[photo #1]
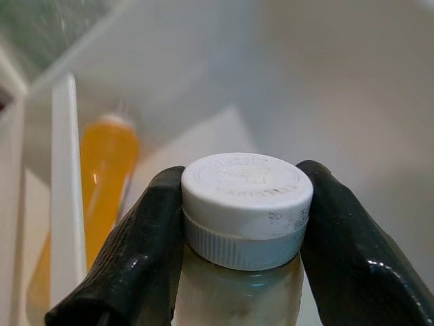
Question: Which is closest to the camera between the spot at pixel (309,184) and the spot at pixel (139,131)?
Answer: the spot at pixel (309,184)

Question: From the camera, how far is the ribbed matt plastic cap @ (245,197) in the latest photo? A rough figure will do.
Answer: approx. 7 cm

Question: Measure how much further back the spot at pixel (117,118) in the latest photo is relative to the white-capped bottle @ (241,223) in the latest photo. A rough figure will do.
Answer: approx. 20 cm

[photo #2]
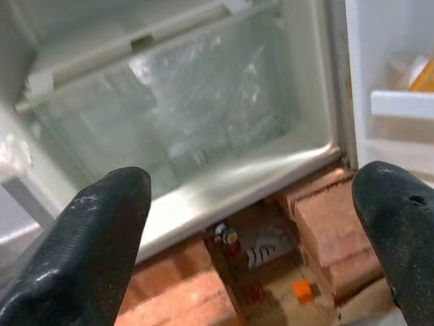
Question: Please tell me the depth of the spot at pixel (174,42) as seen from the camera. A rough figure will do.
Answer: approx. 46 cm

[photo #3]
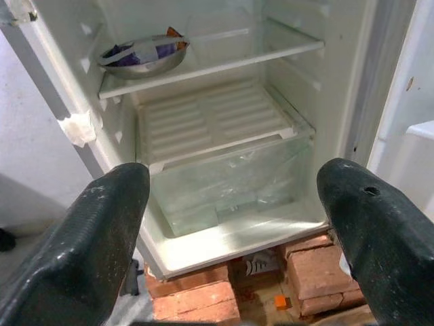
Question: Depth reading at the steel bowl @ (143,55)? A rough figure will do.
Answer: approx. 47 cm

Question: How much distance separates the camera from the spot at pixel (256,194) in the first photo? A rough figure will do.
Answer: approx. 7 cm

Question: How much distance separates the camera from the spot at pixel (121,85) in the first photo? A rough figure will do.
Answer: approx. 26 cm

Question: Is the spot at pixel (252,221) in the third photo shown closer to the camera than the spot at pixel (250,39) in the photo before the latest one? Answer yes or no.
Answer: no

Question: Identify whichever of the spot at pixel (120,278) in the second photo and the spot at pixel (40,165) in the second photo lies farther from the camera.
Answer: the spot at pixel (40,165) in the second photo

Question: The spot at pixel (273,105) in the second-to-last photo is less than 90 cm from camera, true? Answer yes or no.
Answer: yes

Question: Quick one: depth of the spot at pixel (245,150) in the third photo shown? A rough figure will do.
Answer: approx. 58 cm

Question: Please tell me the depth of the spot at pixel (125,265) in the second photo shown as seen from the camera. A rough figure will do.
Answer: approx. 8 cm

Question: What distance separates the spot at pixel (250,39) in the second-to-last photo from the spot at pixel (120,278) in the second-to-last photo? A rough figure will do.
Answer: approx. 47 cm

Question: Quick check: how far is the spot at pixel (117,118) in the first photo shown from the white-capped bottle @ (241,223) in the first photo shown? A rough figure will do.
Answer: approx. 23 cm

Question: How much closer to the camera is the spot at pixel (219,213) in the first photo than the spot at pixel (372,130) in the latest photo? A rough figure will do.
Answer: 32 cm

